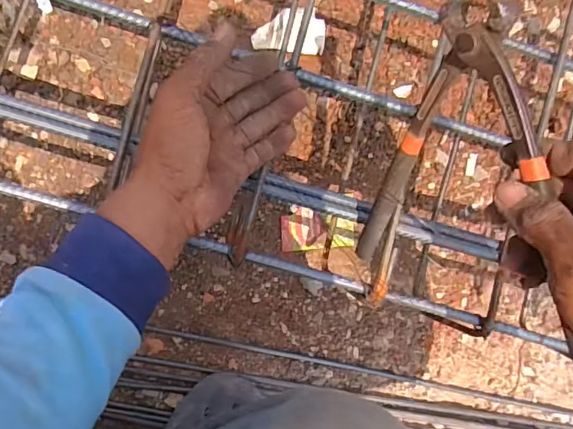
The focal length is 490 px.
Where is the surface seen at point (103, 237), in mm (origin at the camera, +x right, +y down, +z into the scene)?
(-106, 14, 276)

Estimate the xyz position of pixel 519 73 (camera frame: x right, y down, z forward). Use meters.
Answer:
(0.307, -0.187, 0.679)

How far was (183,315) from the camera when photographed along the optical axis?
0.57 metres

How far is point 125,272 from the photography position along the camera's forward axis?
0.28 metres

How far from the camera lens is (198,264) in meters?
0.57

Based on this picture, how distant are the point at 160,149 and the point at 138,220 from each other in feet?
0.15

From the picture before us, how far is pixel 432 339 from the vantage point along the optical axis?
0.65 meters

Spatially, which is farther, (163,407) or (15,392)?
(163,407)

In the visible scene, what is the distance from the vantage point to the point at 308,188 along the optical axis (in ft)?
1.39

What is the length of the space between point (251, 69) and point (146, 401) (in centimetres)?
40.4

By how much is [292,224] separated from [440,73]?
12.32 inches

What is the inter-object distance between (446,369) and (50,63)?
61.0 cm

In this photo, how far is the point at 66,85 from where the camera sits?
0.53 m

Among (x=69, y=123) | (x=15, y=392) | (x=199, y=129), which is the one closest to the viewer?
(x=15, y=392)

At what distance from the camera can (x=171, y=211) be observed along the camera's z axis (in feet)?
0.99

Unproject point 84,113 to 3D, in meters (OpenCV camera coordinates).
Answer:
(-0.228, -0.114, 0.535)

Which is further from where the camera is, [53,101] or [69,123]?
[53,101]

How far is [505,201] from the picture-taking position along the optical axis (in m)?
0.28

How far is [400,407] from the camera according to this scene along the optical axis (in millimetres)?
639

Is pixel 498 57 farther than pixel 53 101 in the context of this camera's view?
No

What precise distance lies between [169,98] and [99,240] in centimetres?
9.5

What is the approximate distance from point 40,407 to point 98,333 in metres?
0.04

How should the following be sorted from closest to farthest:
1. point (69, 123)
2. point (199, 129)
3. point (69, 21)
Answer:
point (199, 129), point (69, 123), point (69, 21)
